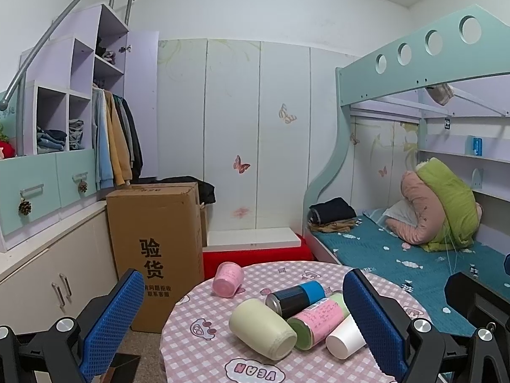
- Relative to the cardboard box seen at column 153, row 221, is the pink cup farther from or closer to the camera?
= closer
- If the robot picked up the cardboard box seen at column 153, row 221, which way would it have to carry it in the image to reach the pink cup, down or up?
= down
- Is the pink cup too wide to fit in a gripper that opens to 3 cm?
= yes
